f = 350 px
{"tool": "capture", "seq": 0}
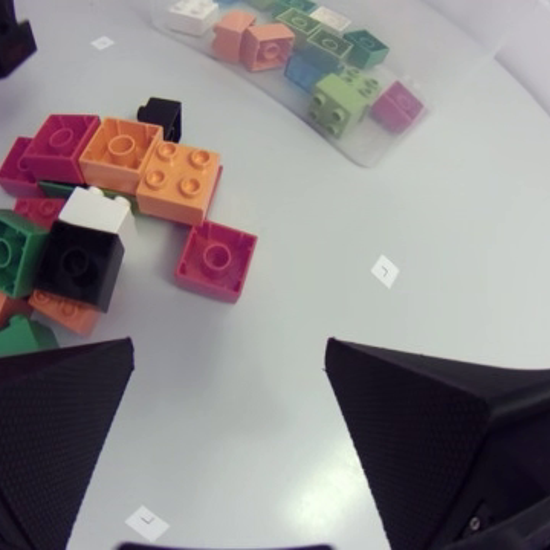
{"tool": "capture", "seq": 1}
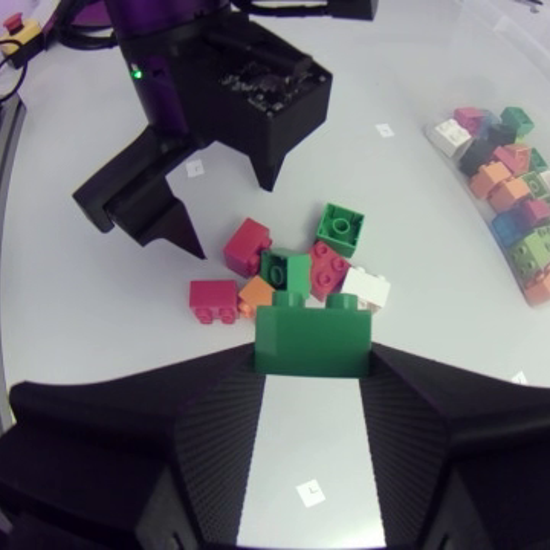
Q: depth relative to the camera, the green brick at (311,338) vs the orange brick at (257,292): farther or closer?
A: closer
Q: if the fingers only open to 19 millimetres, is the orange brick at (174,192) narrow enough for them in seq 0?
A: No.
